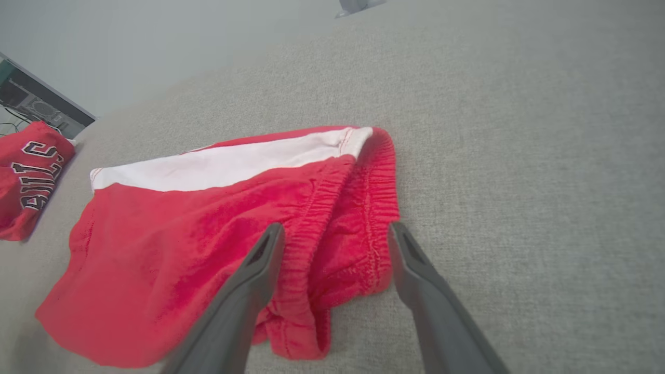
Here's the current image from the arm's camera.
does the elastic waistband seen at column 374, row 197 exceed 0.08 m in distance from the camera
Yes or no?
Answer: Yes.
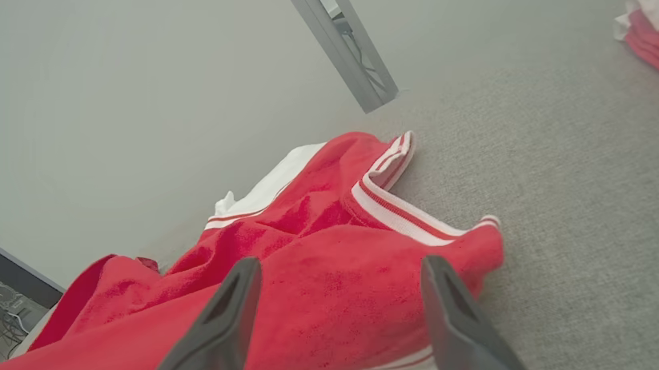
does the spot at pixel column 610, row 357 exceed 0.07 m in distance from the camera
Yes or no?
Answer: Yes.
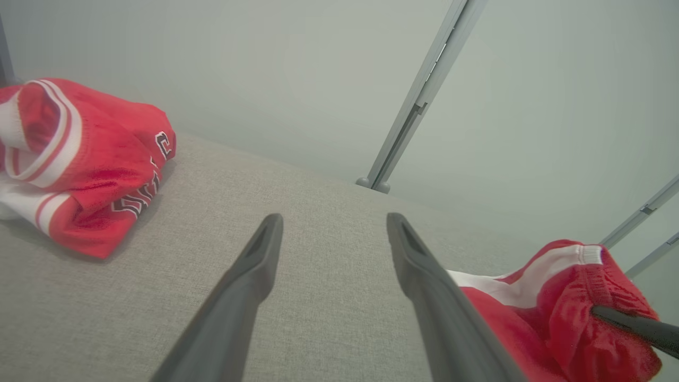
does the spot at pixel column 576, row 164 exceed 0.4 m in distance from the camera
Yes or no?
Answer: Yes.
